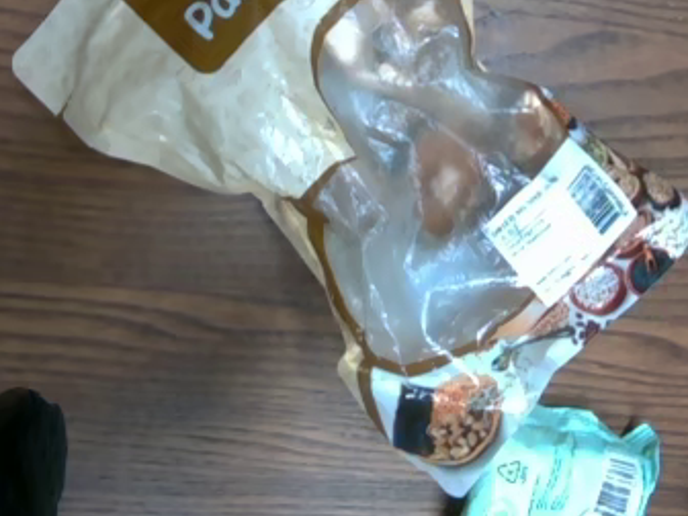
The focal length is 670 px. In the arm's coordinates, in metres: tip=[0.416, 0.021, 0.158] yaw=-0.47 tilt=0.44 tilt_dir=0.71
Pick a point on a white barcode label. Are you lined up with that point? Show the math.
White barcode label: pixel (562, 222)
Where the gripper would land: (296, 260)
Error right in the picture ≈ 0.090 m
Error up in the picture ≈ 0.018 m
Picture right, in the arm's axes = (cos(yaw), sin(yaw)) = (cos(-0.47), sin(-0.47)) = (0.892, -0.453)
Picture up, in the arm's axes = (-sin(yaw), cos(yaw)) = (0.453, 0.892)
Move = error right · picture right + error up · picture up = 0.090 · (0.892, -0.453) + 0.018 · (0.453, 0.892) = (0.088, -0.025) m
Target = tip + move = (0.416, 0.021) + (0.088, -0.025) = (0.504, -0.004) m
Distance to move = √(0.088² + (-0.025)²) = 0.091 m
Lined up (within 0.02 m)? 0.091 ≥ 0.02, so no
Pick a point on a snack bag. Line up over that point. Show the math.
Snack bag: pixel (246, 58)
Where the gripper would land: (296, 260)
Error right in the picture ≈ -0.018 m
Error up in the picture ≈ 0.068 m
Picture right, in the arm's axes = (cos(yaw), sin(yaw)) = (cos(-0.47), sin(-0.47)) = (0.892, -0.453)
Picture up, in the arm's axes = (-sin(yaw), cos(yaw)) = (0.453, 0.892)
Move = error right · picture right + error up · picture up = -0.018 · (0.892, -0.453) + 0.068 · (0.453, 0.892) = (0.015, 0.069) m
Target = tip + move = (0.416, 0.021) + (0.015, 0.069) = (0.431, 0.090) m
Distance to move = √(0.015² + 0.069²) = 0.071 m
Lined up already (within 0.02 m)? 0.071 ≥ 0.02, so no
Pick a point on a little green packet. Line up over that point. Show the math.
Little green packet: pixel (566, 486)
Where the gripper would land: (296, 260)
Error right in the picture ≈ 0.104 m
Error up in the picture ≈ -0.087 m
Picture right, in the arm's axes = (cos(yaw), sin(yaw)) = (cos(-0.47), sin(-0.47)) = (0.892, -0.453)
Picture up, in the arm's axes = (-sin(yaw), cos(yaw)) = (0.453, 0.892)
Move = error right · picture right + error up · picture up = 0.104 · (0.892, -0.453) + (-0.087) · (0.453, 0.892) = (0.053, -0.125) m
Target = tip + move = (0.416, 0.021) + (0.053, -0.125) = (0.469, -0.104) m
Distance to move = √(0.053² + (-0.125)²) = 0.136 m
Lined up already (within 0.02 m)? 0.136 ≥ 0.02, so no
